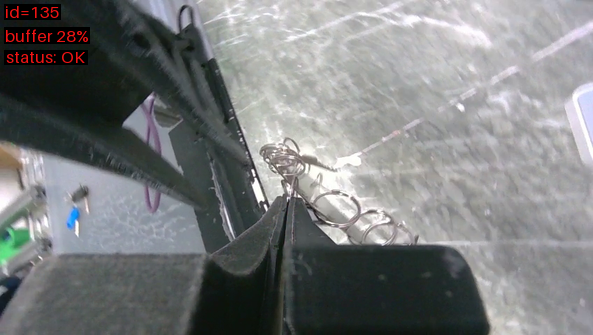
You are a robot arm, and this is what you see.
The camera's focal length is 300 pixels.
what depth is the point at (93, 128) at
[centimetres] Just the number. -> 14.4
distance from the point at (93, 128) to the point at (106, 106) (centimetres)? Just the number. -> 3.1
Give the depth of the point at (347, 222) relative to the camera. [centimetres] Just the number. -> 35.4
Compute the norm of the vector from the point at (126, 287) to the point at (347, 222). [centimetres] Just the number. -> 33.5
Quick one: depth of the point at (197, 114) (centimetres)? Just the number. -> 15.3
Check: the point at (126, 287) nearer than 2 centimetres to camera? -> no
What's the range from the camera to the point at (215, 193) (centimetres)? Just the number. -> 43.9
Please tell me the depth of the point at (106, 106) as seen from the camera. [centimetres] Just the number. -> 16.9
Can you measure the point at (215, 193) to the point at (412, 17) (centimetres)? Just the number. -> 34.4
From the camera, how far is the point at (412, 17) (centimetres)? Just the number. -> 35.3
